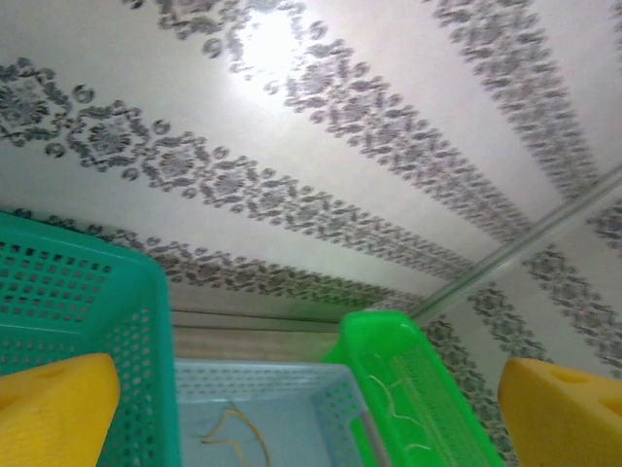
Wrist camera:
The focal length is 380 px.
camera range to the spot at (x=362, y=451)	0.484m.
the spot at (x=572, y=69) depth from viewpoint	0.441m.
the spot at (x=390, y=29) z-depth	0.319m.
